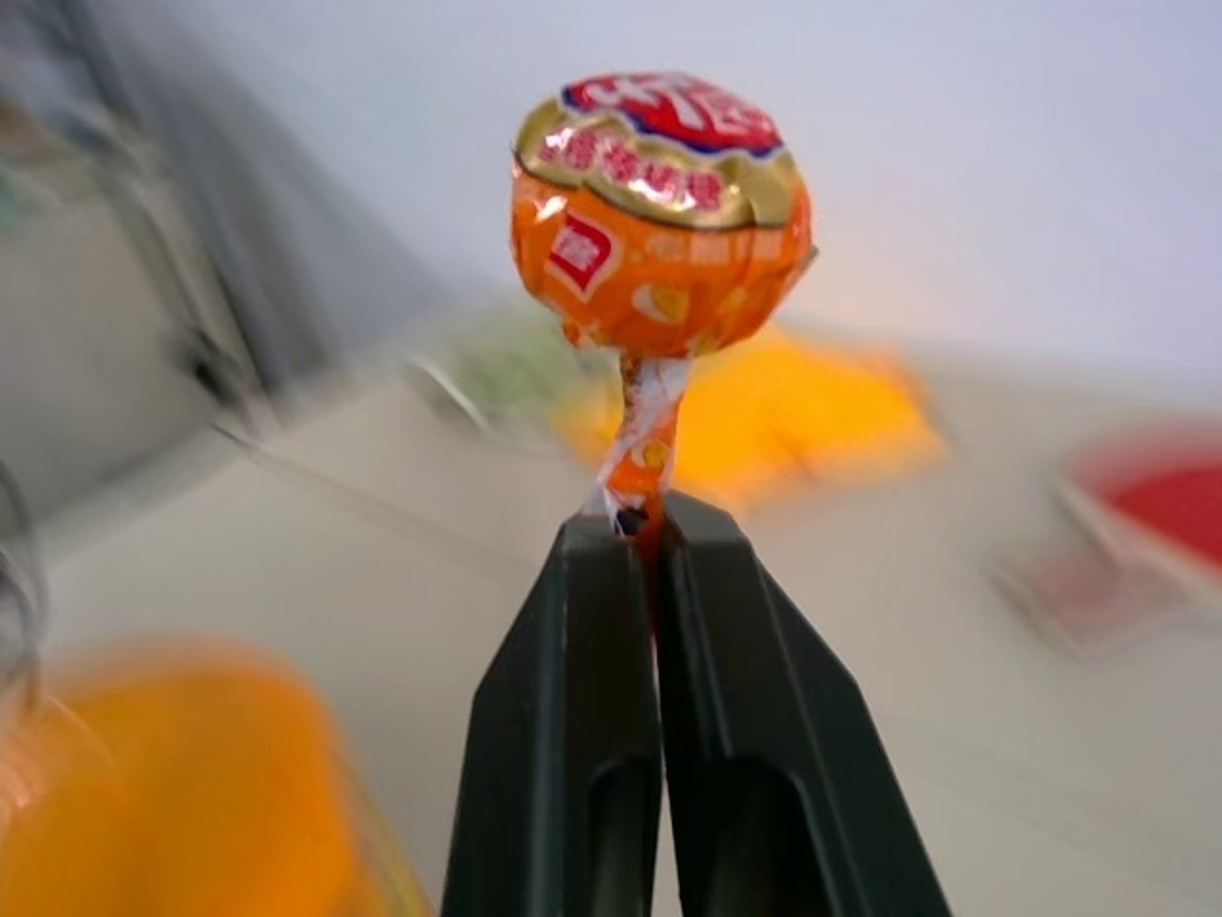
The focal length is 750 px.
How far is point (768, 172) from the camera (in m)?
0.08
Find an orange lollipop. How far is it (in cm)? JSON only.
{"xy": [663, 239], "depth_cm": 8.0}
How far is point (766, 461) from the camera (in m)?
0.46
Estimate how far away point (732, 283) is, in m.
0.08
